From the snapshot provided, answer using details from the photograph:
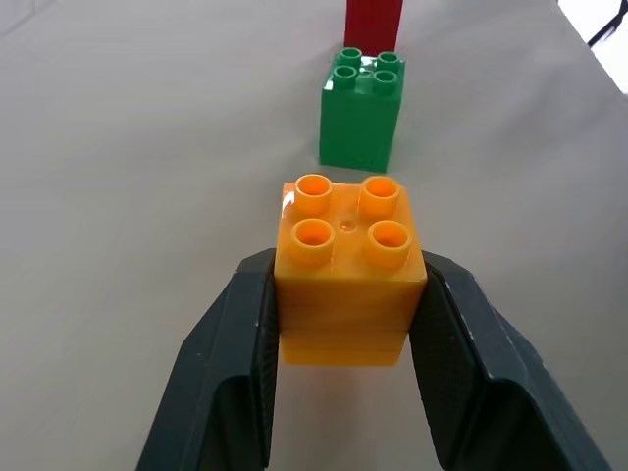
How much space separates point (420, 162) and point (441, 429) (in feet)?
0.441

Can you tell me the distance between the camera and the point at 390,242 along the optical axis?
8.4 centimetres

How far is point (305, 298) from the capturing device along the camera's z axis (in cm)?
8.4

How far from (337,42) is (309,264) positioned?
0.222 m

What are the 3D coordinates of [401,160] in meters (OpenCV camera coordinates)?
(0.042, -0.037, 0.185)

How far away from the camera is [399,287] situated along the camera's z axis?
80mm

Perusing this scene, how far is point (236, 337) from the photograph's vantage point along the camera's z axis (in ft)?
0.210

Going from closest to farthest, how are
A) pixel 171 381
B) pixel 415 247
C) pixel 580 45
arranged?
1. pixel 171 381
2. pixel 415 247
3. pixel 580 45

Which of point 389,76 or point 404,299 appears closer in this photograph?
point 404,299

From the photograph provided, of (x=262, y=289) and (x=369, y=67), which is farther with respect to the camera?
(x=369, y=67)

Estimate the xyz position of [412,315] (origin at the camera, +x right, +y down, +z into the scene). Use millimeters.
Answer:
(22, 18, 87)

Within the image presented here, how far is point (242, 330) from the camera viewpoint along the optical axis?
6.5cm

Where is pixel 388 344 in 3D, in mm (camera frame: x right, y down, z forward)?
(18, 27, 95)

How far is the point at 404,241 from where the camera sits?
0.081 metres

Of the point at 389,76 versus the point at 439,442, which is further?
the point at 389,76

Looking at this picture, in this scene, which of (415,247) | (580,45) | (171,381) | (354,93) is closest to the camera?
(171,381)

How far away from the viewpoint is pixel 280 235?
0.289 ft

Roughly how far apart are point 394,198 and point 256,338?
0.045 meters

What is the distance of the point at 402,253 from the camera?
78 millimetres

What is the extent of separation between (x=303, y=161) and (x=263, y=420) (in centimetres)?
13.5

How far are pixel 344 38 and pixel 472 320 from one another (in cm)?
22.2

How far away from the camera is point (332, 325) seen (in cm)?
9.0

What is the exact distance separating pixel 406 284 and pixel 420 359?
0.019 meters
